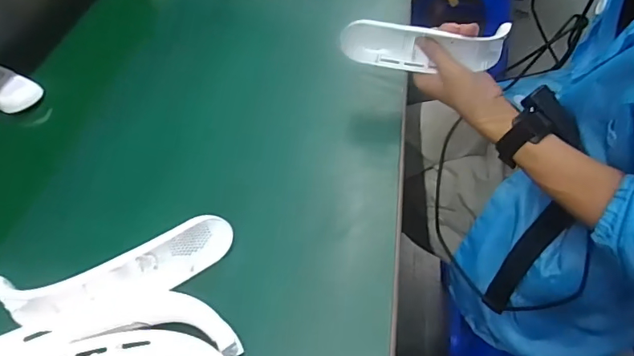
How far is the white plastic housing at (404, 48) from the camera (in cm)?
53.7
